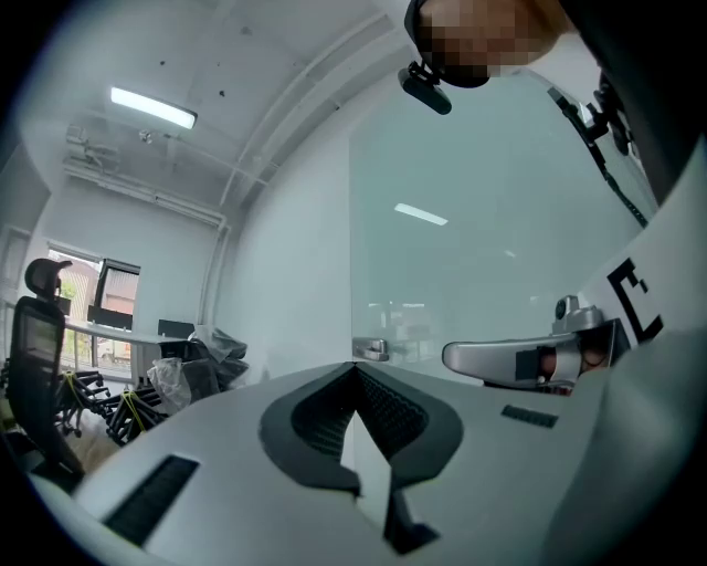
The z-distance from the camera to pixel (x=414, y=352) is 0.45 meters.
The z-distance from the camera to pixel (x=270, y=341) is 1.21 meters.
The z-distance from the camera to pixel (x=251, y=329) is 1.50 meters.
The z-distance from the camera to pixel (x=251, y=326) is 1.51 meters.
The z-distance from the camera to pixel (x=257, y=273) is 1.64 meters.
